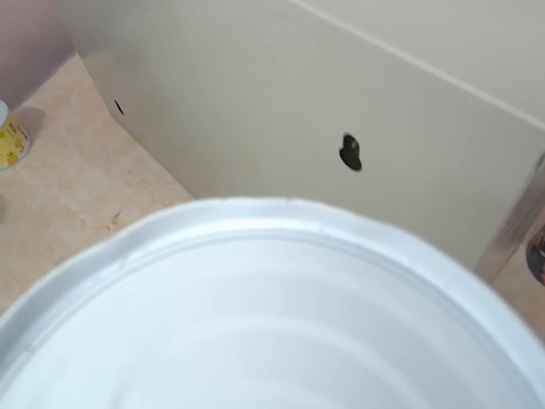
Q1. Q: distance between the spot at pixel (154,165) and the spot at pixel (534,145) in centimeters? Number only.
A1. 52.6

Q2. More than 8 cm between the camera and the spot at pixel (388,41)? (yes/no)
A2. yes

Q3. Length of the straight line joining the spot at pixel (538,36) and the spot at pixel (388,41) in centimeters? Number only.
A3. 5.0

